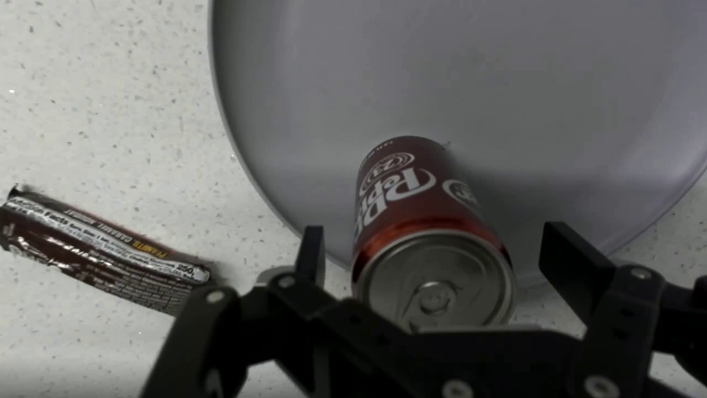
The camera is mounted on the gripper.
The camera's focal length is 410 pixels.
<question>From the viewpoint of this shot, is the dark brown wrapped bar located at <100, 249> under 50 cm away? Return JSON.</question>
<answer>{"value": true}</answer>
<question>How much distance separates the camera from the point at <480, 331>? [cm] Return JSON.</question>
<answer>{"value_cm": 9.8}</answer>
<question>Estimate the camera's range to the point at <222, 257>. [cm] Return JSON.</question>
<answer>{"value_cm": 25.2}</answer>
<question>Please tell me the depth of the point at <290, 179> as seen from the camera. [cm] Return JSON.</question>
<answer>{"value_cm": 22.6}</answer>
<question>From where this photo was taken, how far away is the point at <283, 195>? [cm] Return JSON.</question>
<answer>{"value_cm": 22.7}</answer>
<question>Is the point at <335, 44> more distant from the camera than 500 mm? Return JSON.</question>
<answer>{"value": false}</answer>
